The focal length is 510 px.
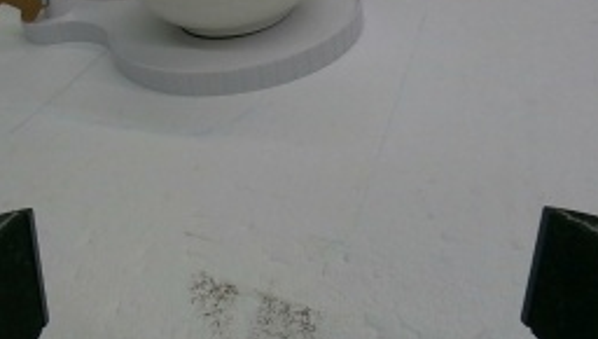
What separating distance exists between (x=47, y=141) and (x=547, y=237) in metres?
0.253

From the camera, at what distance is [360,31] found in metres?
0.334

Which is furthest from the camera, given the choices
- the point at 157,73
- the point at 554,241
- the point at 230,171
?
the point at 157,73

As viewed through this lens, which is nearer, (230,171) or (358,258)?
(358,258)

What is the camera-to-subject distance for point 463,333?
0.558 feet

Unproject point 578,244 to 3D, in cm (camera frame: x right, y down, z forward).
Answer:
(4.3, 1.2, 8.5)

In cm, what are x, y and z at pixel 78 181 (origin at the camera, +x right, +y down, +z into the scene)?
(-10.9, 0.5, 23.8)

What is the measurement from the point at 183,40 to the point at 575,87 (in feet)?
0.704

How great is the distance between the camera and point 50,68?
0.331m

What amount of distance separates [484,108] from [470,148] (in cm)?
3.3

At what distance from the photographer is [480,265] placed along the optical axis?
191 mm

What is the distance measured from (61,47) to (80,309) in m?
0.243

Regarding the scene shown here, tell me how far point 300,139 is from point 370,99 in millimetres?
48

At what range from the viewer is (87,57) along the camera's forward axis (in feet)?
1.116

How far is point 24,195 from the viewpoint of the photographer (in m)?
0.232

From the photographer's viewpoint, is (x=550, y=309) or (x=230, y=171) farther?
(x=230, y=171)

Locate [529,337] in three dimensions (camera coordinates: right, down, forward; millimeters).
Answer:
(72, 54, 168)

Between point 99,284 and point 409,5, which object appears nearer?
point 99,284

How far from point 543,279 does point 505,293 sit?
9.7 centimetres

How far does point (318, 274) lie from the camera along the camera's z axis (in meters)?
0.190

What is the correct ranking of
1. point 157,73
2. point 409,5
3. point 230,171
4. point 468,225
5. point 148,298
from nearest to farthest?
1. point 148,298
2. point 468,225
3. point 230,171
4. point 157,73
5. point 409,5

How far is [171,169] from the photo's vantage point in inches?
9.52

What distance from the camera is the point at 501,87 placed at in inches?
10.91
